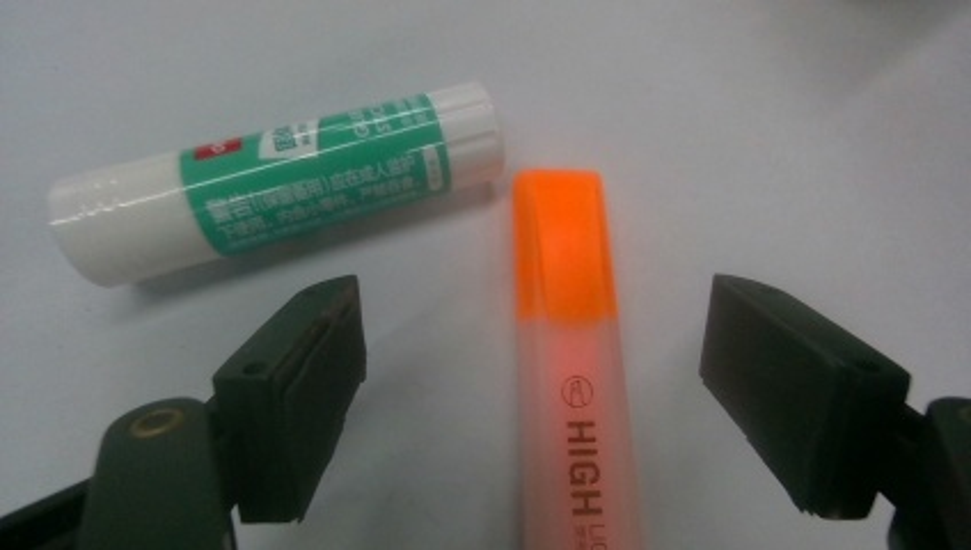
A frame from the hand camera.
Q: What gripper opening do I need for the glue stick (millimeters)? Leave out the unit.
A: 24
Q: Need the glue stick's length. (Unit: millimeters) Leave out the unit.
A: 100
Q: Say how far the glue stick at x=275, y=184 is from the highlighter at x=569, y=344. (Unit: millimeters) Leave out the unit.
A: 75
